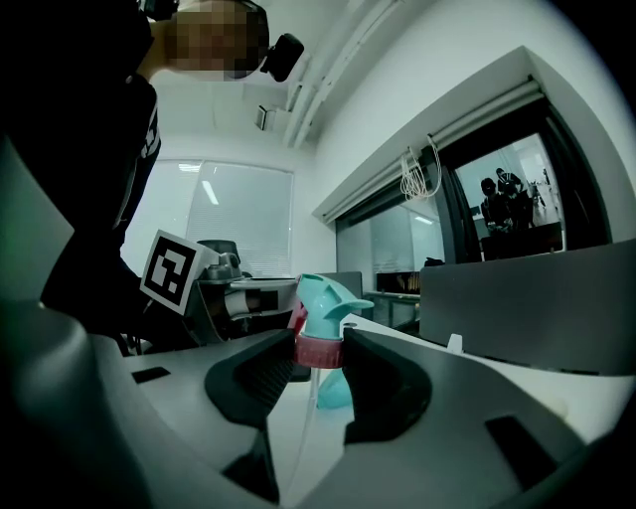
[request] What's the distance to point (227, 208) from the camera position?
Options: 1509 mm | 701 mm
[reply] 1509 mm
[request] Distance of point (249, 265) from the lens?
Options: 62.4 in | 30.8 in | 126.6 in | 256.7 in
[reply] 62.4 in
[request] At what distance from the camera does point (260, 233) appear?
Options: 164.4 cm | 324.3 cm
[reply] 164.4 cm
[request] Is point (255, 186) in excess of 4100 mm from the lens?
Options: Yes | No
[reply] No
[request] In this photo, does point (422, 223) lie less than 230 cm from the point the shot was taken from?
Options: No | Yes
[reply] Yes
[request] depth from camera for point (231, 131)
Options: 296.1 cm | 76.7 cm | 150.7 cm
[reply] 150.7 cm
